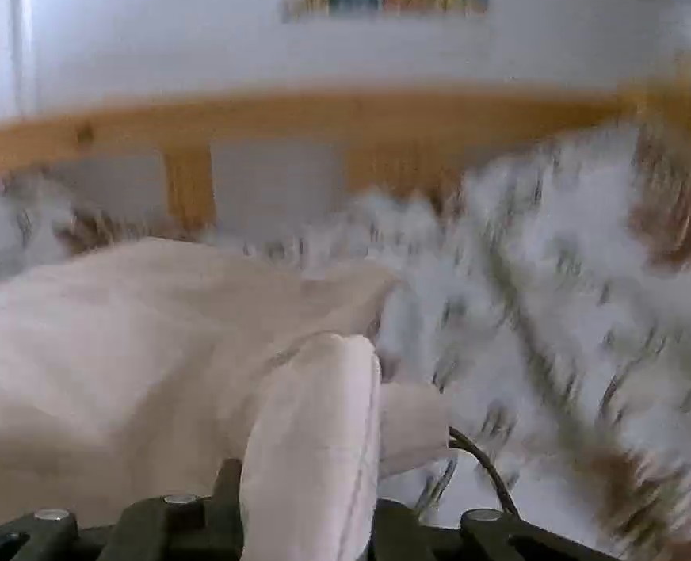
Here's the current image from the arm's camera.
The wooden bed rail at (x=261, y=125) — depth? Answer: 58.6 cm.
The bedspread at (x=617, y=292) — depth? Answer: 36.5 cm.
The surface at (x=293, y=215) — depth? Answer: 62.3 cm.
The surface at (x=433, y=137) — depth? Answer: 59.5 cm.
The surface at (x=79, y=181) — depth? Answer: 59.4 cm.
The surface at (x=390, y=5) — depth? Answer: 61.9 cm.
